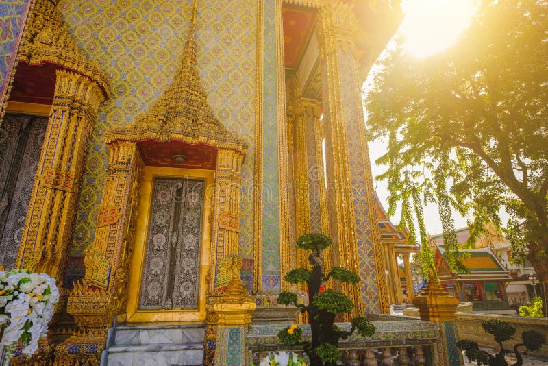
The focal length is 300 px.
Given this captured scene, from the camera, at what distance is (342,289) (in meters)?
5.12

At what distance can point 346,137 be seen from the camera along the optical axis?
612 cm

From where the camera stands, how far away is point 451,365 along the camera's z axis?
9.98 ft

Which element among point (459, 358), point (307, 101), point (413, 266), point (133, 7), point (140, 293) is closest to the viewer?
point (459, 358)

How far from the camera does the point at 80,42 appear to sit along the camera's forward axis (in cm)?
600

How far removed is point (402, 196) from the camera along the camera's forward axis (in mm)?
9148

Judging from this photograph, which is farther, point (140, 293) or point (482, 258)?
point (482, 258)

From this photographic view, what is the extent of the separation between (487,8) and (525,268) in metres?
27.1

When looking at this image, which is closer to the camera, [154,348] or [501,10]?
[154,348]

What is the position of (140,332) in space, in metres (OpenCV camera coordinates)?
(-2.01, 2.25, 4.55)

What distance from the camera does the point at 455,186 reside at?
7.61 meters

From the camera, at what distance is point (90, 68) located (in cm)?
526

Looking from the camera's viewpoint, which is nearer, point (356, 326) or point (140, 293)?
point (356, 326)

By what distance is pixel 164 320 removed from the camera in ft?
16.5

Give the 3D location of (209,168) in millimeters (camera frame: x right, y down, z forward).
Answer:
(-1286, -282, 6066)

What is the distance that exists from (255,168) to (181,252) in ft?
6.81

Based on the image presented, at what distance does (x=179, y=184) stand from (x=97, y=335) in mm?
2804

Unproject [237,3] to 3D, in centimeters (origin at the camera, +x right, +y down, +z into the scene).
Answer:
(-90, -440, 739)

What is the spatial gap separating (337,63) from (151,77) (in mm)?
3972

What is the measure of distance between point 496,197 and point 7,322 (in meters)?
8.98

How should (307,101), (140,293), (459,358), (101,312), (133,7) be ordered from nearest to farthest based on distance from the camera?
(459,358) < (101,312) < (140,293) < (133,7) < (307,101)

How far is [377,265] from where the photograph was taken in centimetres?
533

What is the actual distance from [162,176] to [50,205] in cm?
185
